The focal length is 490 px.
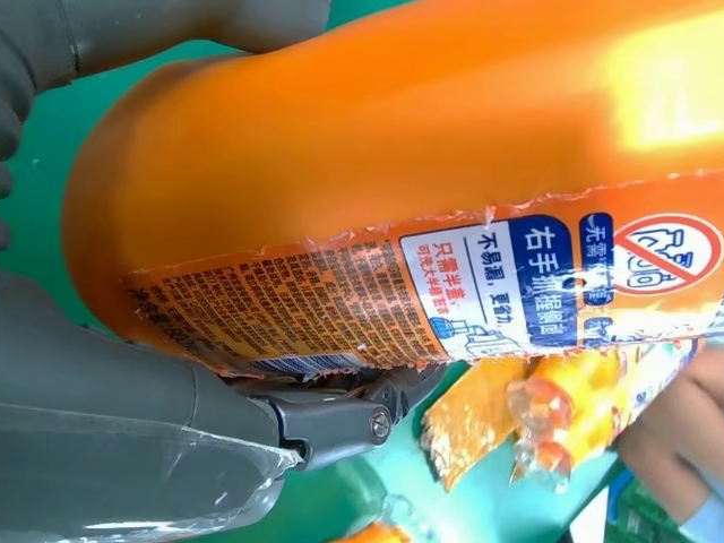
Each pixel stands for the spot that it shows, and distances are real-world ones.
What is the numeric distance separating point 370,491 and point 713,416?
0.455 meters

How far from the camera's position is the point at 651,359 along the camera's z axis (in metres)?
0.493

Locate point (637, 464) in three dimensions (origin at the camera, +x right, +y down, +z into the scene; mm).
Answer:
(378, 265, 674)

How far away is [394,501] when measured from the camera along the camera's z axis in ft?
1.352

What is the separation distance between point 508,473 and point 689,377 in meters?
0.262

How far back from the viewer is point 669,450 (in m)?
0.641

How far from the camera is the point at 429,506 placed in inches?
17.93

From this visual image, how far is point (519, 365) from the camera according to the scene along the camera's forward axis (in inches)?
18.27

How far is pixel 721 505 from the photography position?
24.42 inches

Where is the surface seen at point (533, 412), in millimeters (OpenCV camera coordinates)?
(152, 126, 437)

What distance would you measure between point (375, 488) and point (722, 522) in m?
0.522

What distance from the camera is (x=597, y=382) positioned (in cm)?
43.5

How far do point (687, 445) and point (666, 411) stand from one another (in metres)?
0.046

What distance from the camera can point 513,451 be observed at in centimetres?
52.1

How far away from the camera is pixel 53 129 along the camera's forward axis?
0.195m

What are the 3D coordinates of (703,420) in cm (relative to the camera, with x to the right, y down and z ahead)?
(40.7, 17.8, 58.9)

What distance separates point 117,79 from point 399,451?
0.335 meters
